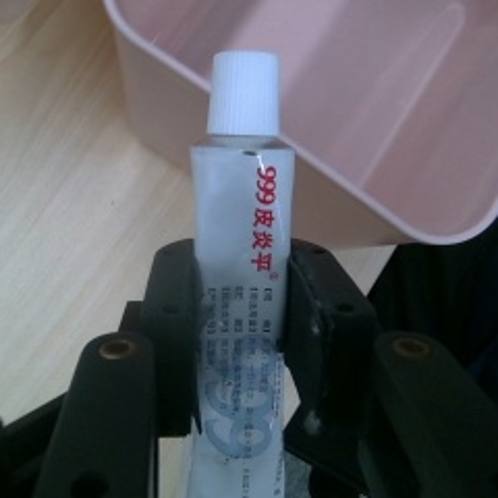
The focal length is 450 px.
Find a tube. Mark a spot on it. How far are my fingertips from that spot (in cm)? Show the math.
Where the fingertips would meet: pixel (235, 279), depth ≈ 11.4 cm
Tube: pixel (245, 220), depth ≈ 8.7 cm
Forward = object depth - fingertip depth = 8.7 - 11.4 = -2.7 cm
Right of the fingertips ≈ 0.0 cm
Down from the fingertips ≈ -1.3 cm
Straight-line distance = √(forward² + right² + down²) = √((-2.7)² + 0.0² + (-1.3)²) = 3.0 cm
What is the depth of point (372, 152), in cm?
28.5
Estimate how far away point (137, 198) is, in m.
0.268
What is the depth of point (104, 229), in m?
0.265
